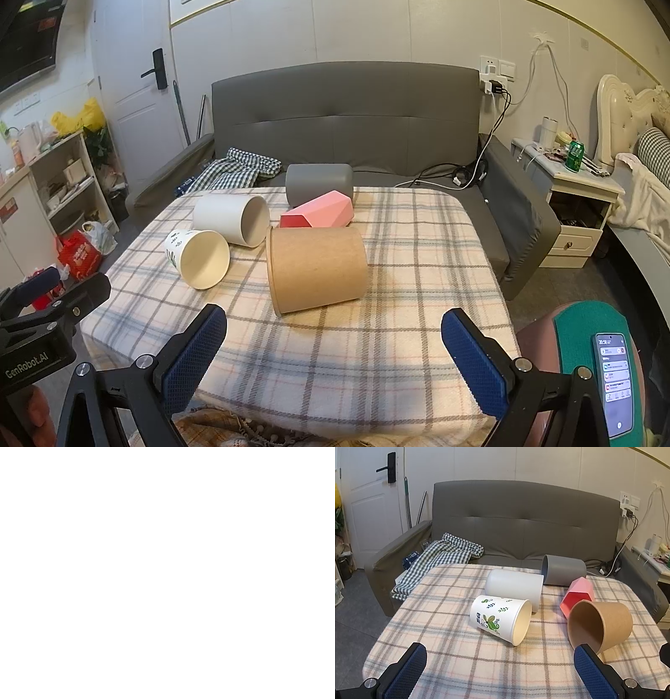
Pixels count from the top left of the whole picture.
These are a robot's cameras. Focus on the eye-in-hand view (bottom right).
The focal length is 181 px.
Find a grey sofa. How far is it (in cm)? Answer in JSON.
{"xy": [523, 521], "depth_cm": 94.2}
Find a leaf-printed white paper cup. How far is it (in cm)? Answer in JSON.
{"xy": [500, 618], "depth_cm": 24.9}
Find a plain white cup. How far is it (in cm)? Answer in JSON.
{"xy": [514, 585], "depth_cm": 31.0}
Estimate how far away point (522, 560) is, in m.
1.013
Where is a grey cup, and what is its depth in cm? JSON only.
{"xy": [563, 570], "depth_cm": 38.9}
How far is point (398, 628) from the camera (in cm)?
28.4
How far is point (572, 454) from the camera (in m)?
0.765
